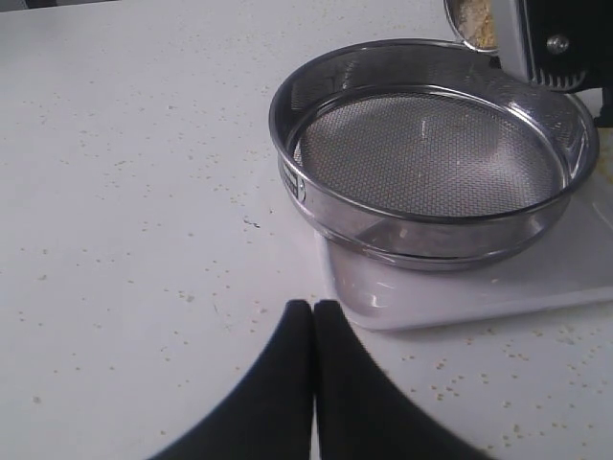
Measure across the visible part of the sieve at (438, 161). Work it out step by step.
True size ≈ 19.5 cm
Edge pixels: (281, 87), (558, 218)
Apparent size = √((558 − 281)² + (218 − 87)²) = 306 px
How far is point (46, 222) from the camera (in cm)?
34.1
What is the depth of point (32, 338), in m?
0.272
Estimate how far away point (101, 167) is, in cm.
38.3
